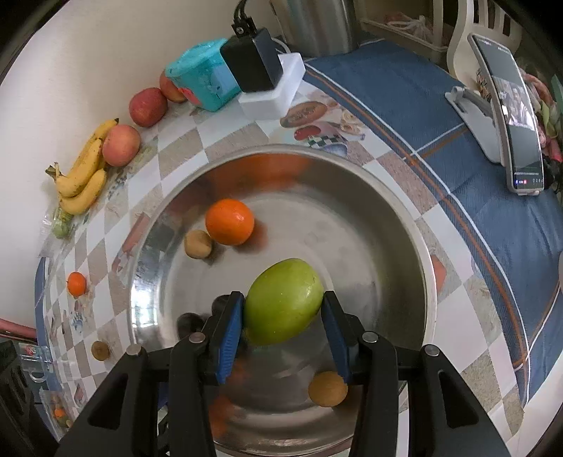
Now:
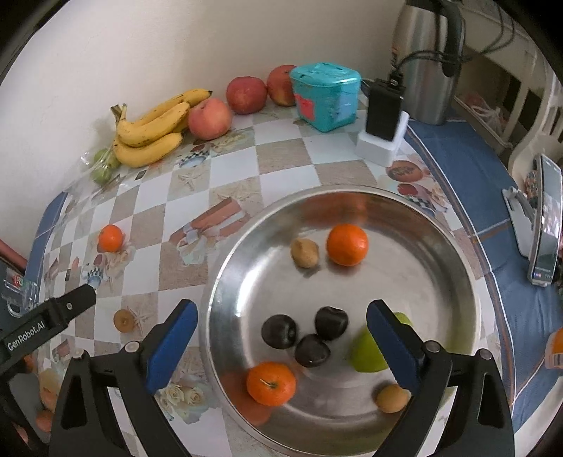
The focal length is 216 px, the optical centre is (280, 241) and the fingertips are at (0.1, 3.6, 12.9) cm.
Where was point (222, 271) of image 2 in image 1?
[133, 288]
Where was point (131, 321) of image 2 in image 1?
[105, 349]
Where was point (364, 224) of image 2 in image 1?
[258, 191]
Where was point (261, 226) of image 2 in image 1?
[153, 233]
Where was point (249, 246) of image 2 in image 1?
[150, 255]
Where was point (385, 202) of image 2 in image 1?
[267, 158]
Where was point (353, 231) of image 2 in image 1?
[224, 207]
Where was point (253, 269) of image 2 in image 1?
[163, 275]
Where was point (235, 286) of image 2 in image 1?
[150, 297]
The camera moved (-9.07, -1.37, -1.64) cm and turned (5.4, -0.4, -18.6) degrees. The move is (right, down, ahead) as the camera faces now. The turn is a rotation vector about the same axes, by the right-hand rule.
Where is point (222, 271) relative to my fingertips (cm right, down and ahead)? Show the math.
Same point in image 1: (133, 288)
Lens distortion: too large to triangulate
Depth ≈ 17.5 cm
Right of the camera = (x - centre x) · depth / focal length = (222 - 280) · 17.5 / 216 = -4.7 cm
Down from the camera = (y - centre y) · depth / focal length = (271 - 241) · 17.5 / 216 = 2.4 cm
Offset = (right, down, depth) - fingertips = (-4.7, 2.4, 17.5) - (0.1, 3.6, 12.9) = (-4.8, -1.2, 4.6) cm
Between the fingers? no
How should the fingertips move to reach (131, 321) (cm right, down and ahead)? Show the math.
Same point in image 1: (105, 349)
Lens distortion: too large to triangulate
Depth ≈ 18.7 cm
Right of the camera ≈ -16.6 cm
Down from the camera ≈ 8.8 cm
Offset = (right, down, depth) - fingertips = (-16.6, 8.8, 18.7) - (0.1, 3.6, 12.9) = (-16.7, 5.2, 5.8) cm
Between the fingers? no
